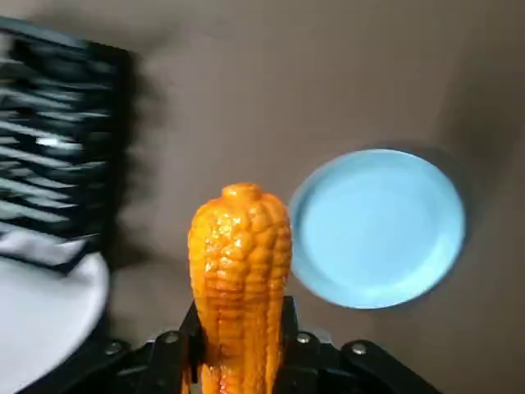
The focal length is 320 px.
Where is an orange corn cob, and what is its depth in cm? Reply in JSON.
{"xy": [239, 241], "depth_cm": 10.6}
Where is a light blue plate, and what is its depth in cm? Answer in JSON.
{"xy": [378, 215], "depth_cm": 35.0}
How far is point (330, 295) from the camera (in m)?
0.376
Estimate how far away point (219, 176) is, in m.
0.353
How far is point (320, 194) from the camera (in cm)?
34.7
